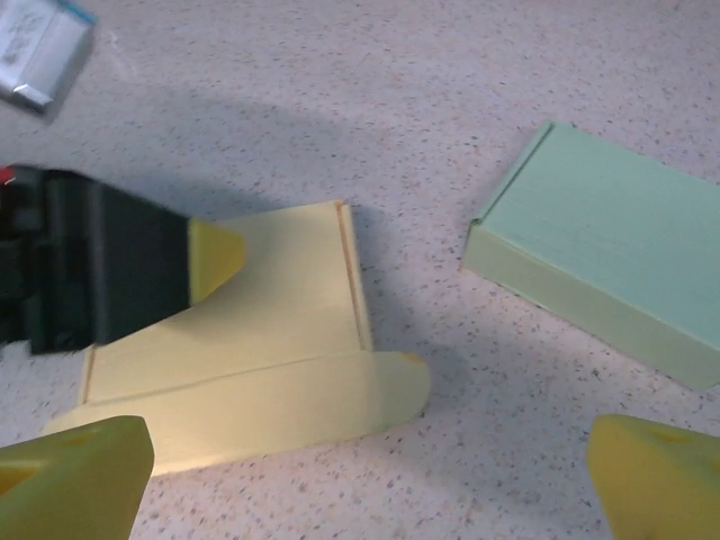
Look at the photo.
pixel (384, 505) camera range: 22 cm.
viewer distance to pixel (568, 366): 25 cm.
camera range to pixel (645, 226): 24 cm.
